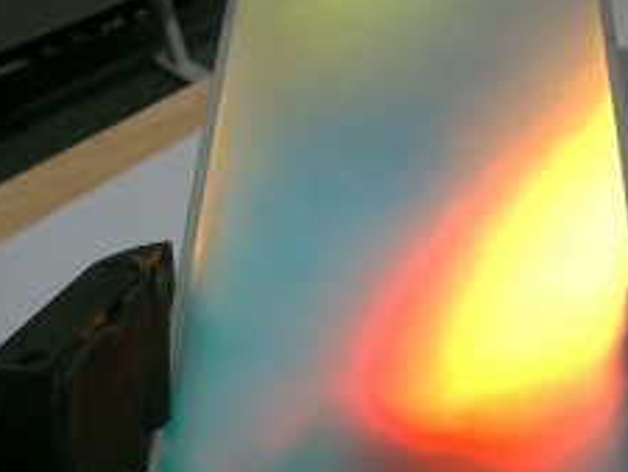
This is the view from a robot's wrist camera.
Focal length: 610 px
range to pixel column 520, row 15:
12.1 cm
farther one between pixel column 615, row 425 and pixel column 32, row 121:
Pixel column 32, row 121
pixel column 484, row 381 camera distance:
9.2 cm
